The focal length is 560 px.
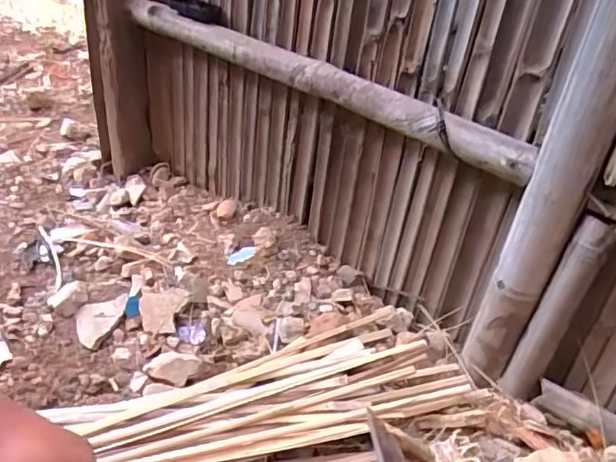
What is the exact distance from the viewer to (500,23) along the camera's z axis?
32.29 inches

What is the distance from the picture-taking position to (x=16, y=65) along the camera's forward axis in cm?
187.7

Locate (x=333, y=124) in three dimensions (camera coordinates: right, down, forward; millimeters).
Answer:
(45, -192, 1022)

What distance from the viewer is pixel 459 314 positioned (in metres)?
1.006

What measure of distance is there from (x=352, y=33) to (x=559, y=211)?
0.447m

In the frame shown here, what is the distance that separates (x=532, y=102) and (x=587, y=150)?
0.397ft

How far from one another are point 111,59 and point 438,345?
0.925m

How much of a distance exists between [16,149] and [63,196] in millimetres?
234

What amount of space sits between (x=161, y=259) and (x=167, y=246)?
2.03 inches

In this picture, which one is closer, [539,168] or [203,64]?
[539,168]

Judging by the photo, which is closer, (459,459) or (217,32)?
(459,459)

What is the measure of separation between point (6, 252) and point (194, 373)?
0.534 metres

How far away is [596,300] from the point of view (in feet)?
2.834

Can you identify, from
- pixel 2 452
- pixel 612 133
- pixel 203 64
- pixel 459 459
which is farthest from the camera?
pixel 203 64

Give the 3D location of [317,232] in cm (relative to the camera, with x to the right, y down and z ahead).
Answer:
(1.8, 0.3, 115.4)

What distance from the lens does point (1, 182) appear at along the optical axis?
4.380 feet

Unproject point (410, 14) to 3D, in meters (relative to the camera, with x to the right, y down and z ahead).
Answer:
(0.157, -0.337, 0.893)

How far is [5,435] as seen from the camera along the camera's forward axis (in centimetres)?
33.3

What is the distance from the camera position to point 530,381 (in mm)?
900

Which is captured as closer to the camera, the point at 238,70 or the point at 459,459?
the point at 459,459

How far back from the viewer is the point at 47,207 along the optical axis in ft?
4.136

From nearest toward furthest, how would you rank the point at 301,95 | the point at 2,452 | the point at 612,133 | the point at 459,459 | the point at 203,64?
the point at 2,452, the point at 612,133, the point at 459,459, the point at 301,95, the point at 203,64

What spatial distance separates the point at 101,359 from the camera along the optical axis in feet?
3.102
